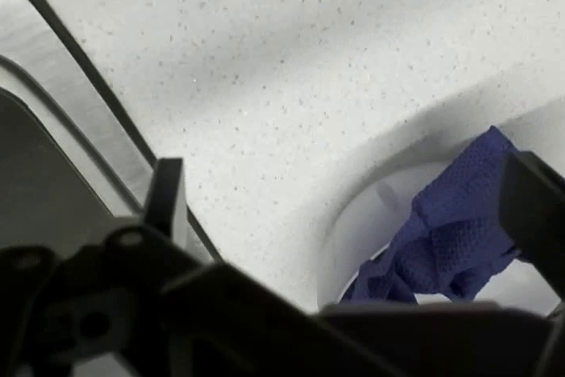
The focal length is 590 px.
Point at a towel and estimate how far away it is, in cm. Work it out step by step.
Pixel: (455, 223)
Edge pixels: (412, 205), (486, 283)
Apparent size = √((486 − 412)² + (283 − 205)²) = 108 px
Physical size ≈ 7.4 cm
Distance from the camera = focal length × physical size / apparent size = 590 × 7.4 / 108 = 40.4 cm
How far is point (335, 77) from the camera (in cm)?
41.0
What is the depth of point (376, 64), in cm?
41.2
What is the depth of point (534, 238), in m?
0.143
